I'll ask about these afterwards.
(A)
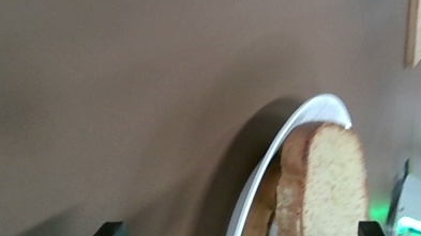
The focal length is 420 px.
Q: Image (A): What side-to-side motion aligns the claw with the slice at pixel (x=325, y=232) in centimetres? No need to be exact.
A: 5 right
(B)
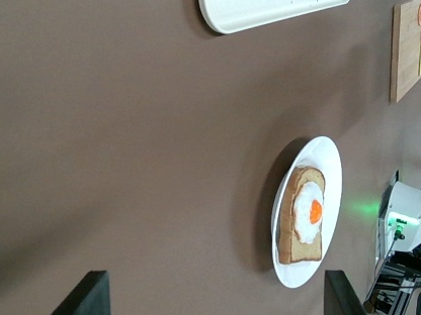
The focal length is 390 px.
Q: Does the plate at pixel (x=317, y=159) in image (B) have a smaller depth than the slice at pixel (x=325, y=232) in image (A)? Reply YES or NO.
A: NO
